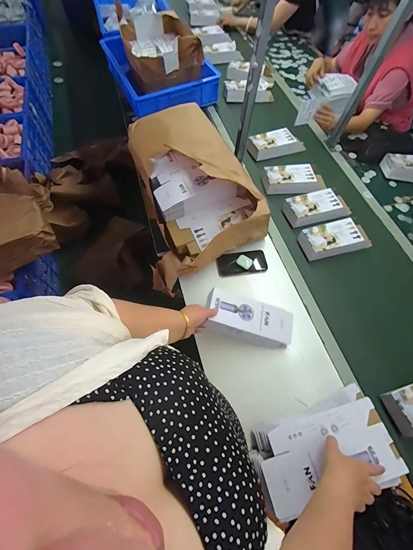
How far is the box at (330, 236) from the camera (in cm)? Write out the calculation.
Edge pixels: (300, 246), (364, 231)
Actual span ≈ 22.7 cm
Span in pixels = sqrt((364 - 300)^2 + (246 - 231)^2) = 66 px
Focal length ≈ 250 px
Distance from the camera = focal length * actual span / span in pixels = 250 * 22.7 / 66 = 86.0 cm
